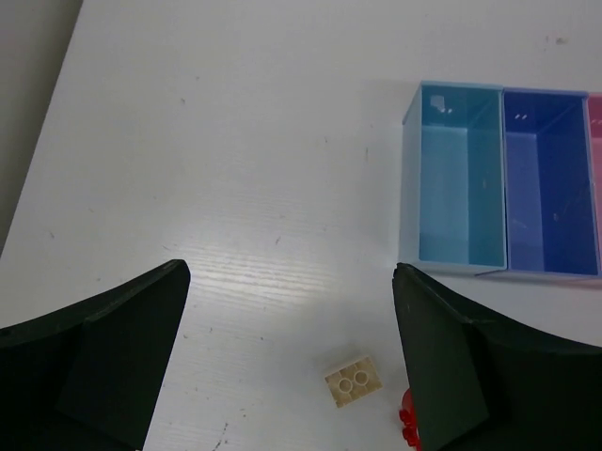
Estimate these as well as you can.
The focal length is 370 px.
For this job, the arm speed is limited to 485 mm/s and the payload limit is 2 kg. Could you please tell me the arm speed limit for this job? 485 mm/s
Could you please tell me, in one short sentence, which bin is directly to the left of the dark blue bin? The light blue bin is directly to the left of the dark blue bin.
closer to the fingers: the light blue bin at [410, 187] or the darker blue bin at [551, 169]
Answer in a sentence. Looking at the light blue bin at [410, 187] and the darker blue bin at [551, 169], the one closer to the robot's fingers is the light blue bin.
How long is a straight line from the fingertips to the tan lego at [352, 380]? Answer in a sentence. The separation between the fingertips and the tan lego at [352, 380] measures 22.6 centimetres.
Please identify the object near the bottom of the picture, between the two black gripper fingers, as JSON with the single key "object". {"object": "tan toy brick"}
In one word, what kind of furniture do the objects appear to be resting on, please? Table
